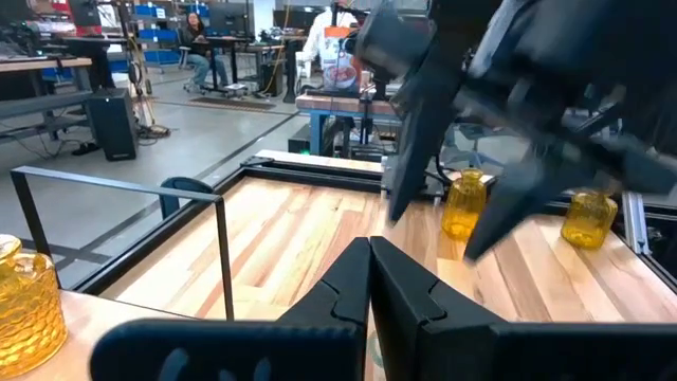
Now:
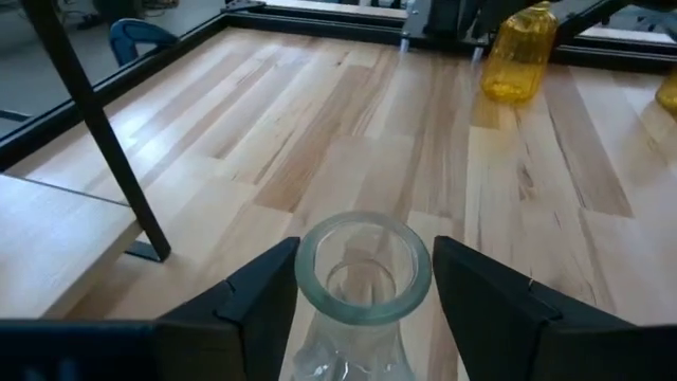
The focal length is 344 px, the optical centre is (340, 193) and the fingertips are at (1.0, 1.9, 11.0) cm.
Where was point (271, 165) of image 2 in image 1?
[299, 291]
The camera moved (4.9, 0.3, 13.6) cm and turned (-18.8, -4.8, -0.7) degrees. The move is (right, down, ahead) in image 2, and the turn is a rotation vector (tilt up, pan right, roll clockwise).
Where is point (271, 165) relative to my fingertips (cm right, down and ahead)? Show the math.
Match in image 1: (299, 291)
Lens distortion: small
Corrected for the turn = (299, 291) rotated by (18.8, 4.8, 0.7) degrees = (329, 175)
Disparity in x = 329 - 271 = 58 px
Pixels from centre = 329 - 340 = -11 px
Depth = (focal length * move right - pixels from centre * move ahead) / disparity = (344 * 4.9 - (-11) * 13.6) / 58 = (1685.6 - (-149.6)) / 58 = 1835.2 / 58 = 31.6 cm
Right of the camera = (x - centre x) * depth / focal length = (271 - 340) * 31.6 / 344 = -6.3 cm
Down from the camera = (y - centre y) * depth / focal length = (165 - 193) * 31.6 / 344 = -2.6 cm
From the fingertips = (right, down, depth) - fingertips = (-6.3, -2.6, 31.6) - (1.0, 1.9, 11.0) = (-7.3, -4.5, 20.6) cm
Between the fingers? no
